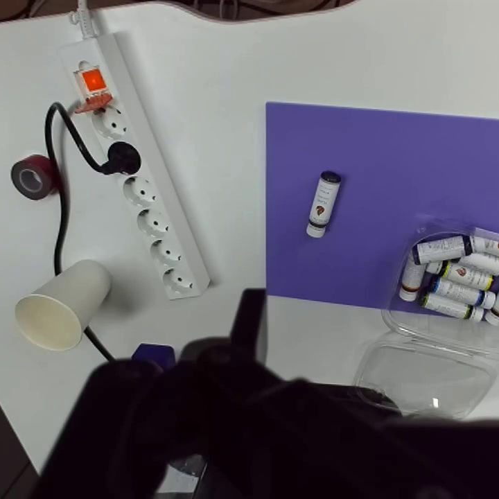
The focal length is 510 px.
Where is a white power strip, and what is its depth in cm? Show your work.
Position in the image: (94, 54)
Endpoints: (83, 40), (195, 295)
Span in pixels = sqrt((195 - 83)**2 + (295 - 40)**2) = 279 px
Physical span ~ 31.9 cm
Depth = focal length * physical span / span in pixels = 510 * 31.9 / 279 = 58.3 cm
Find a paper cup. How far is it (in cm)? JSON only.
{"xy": [54, 312], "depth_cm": 65.3}
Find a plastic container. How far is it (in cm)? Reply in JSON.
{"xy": [433, 364], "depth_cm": 69.8}
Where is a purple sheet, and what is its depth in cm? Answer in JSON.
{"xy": [427, 167], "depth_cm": 57.1}
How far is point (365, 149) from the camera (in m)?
0.572
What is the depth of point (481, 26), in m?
0.497
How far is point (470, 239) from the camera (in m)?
0.562
